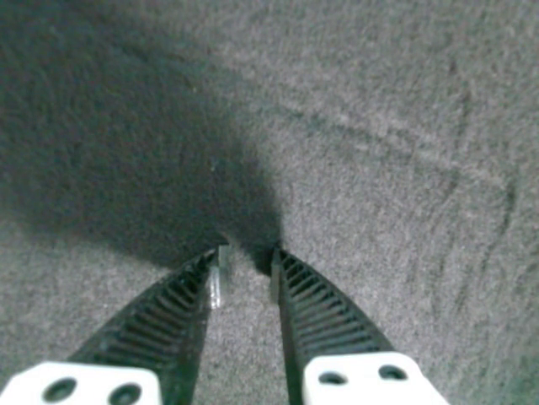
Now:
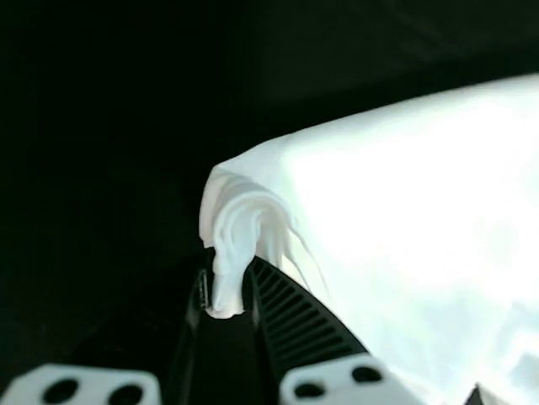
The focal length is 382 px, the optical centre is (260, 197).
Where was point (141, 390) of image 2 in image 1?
on the gripper
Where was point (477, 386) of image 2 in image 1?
out of view
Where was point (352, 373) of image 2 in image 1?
on the gripper
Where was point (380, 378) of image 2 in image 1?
on the gripper
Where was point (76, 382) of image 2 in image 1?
on the gripper
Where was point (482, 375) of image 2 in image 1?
out of view
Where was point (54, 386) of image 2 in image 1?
on the gripper
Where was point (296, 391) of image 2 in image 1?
on the gripper
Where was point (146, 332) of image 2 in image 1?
on the gripper
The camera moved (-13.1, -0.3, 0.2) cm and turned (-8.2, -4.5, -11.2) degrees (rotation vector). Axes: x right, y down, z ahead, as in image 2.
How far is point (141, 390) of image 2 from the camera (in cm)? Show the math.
Same point in image 1: it moves with the camera, so can't triangulate
Depth ≈ 7.1 cm
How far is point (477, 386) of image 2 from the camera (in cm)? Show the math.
Same point in image 1: out of view, so can't triangulate
Depth ≈ 17.9 cm
